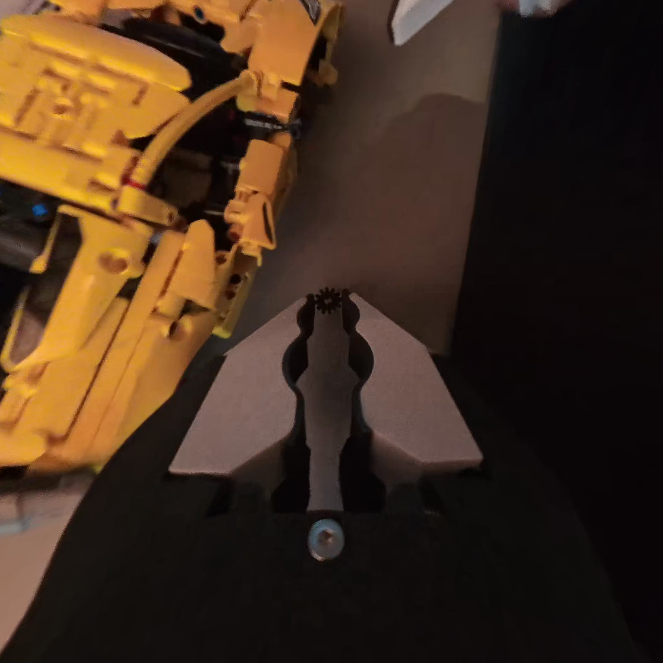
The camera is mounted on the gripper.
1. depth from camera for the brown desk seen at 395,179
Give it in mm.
About 177 millimetres.
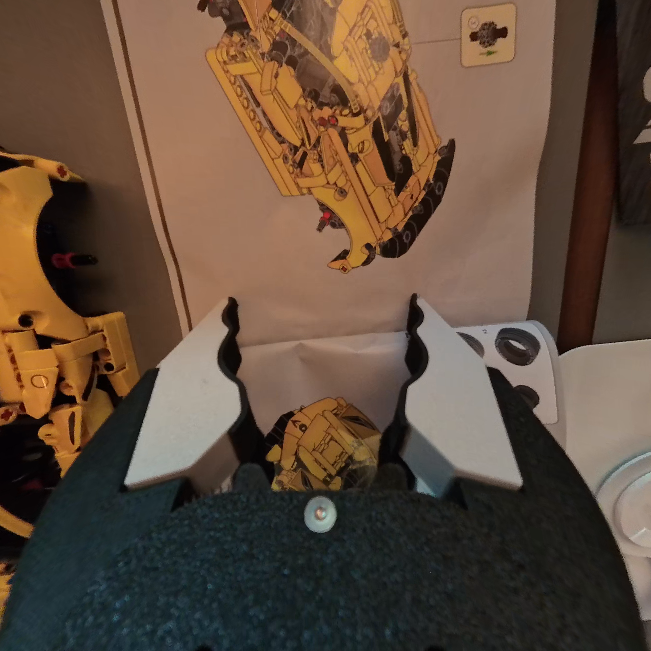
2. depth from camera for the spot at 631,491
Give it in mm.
About 170 millimetres.
